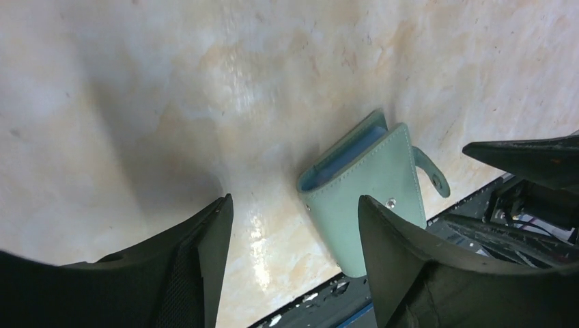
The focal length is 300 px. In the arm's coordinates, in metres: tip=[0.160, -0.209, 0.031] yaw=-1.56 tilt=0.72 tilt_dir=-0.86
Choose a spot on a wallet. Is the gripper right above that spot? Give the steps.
Wallet: at (366, 167)
Going straight down, the gripper lands at: (272, 185)
Gap right in the picture ≈ 0.050 m
Gap up in the picture ≈ 0.007 m
Picture right, in the arm's axes = (cos(yaw), sin(yaw)) = (cos(-1.56), sin(-1.56)) = (0.011, -1.000)
Picture up, in the arm's axes = (-sin(yaw), cos(yaw)) = (1.000, 0.011)
Move = gap right × picture right + gap up × picture up = 0.050 × (0.011, -1.000) + 0.007 × (1.000, 0.011) = (0.008, -0.050) m
New position = tip + move = (0.160, -0.209) + (0.008, -0.050) = (0.168, -0.259) m
Length of the move = √(0.008² + (-0.050)²) = 0.051 m
Lined up (within 0.02 m)? 0.051 ≥ 0.02, so no
